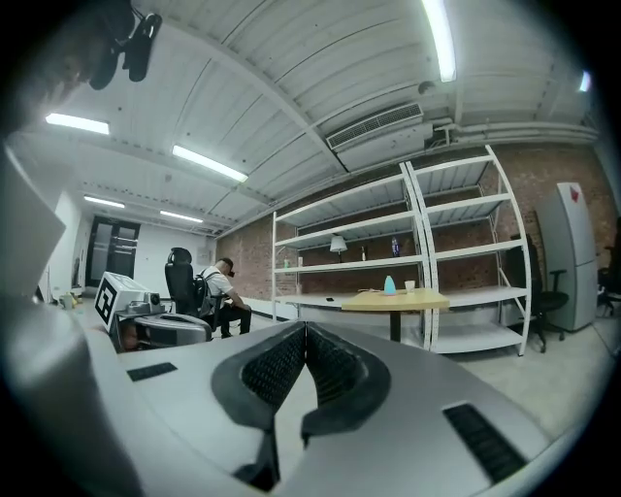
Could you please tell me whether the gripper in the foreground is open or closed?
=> The gripper appears closed, with its black fingertips meeting.
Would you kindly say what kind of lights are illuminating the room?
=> Long white ceiling lights
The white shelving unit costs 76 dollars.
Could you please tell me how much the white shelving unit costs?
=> The white shelving unit costs 76 dollars.
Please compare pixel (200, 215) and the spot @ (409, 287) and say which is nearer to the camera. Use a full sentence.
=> Looking at pixel (200, 215) and the spot @ (409, 287), what sits nearer the lens is the spot @ (409, 287).
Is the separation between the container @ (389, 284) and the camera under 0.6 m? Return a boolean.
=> false
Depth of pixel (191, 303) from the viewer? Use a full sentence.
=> The distance from the camera to pixel (191, 303) is 1.07 m.
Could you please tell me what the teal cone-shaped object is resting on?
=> The yellow tabletop
